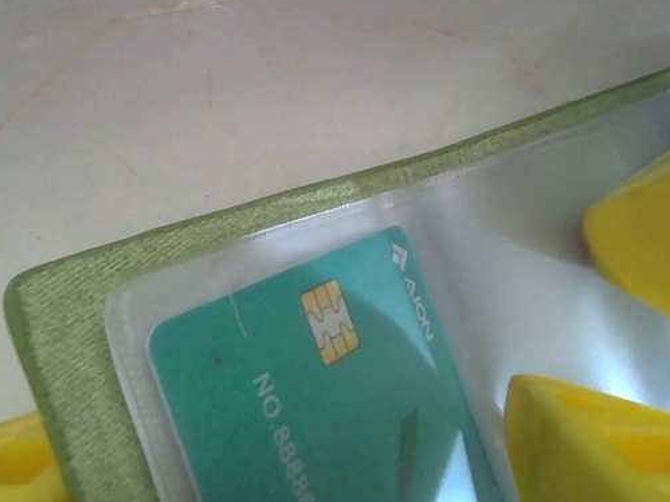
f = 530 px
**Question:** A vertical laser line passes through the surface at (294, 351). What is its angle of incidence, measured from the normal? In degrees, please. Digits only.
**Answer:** 8

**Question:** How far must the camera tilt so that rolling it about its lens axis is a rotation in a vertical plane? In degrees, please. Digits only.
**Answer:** 75

